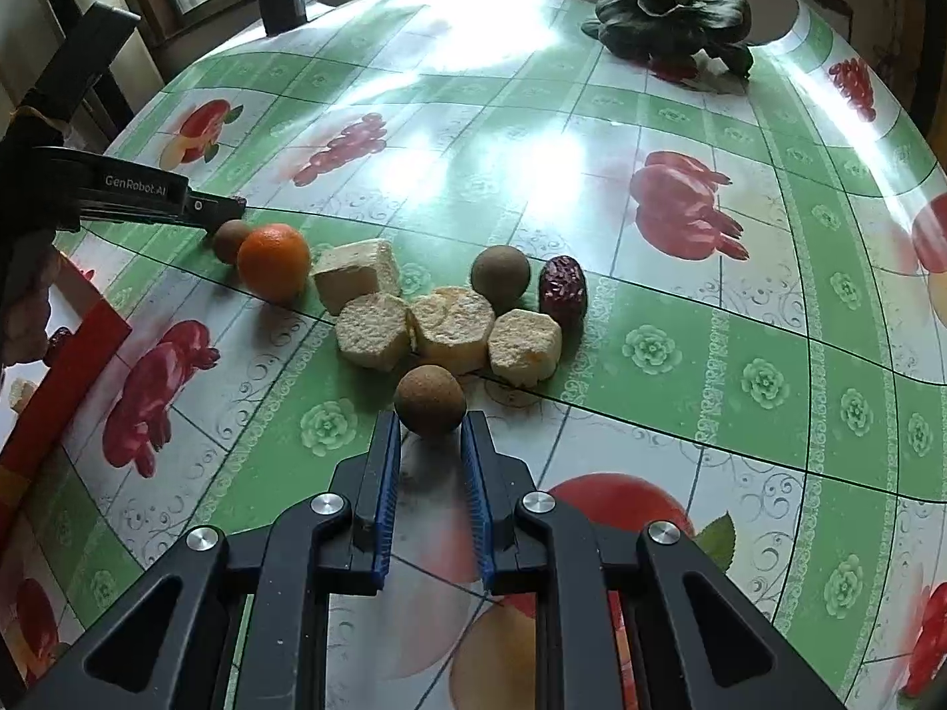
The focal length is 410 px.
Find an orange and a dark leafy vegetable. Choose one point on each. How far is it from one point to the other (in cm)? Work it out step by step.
Orange: pixel (272, 262), depth ≈ 16.7 cm
Dark leafy vegetable: pixel (672, 14), depth ≈ 23.3 cm
Difference in the image plane ≈ 37.5 cm
Depth difference = 23.3 - 16.7 = 6.6 cm
Distance = √(difference in the image plane² + depth difference²) = √(37.5² + 6.6²) = 38.1 cm
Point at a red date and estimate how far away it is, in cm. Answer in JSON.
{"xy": [563, 282], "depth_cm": 14.1}
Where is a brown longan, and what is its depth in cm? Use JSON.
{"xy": [429, 399], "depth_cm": 11.9}
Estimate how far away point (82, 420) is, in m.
0.173
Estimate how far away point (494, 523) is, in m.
0.073
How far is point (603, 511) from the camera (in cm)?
10.8
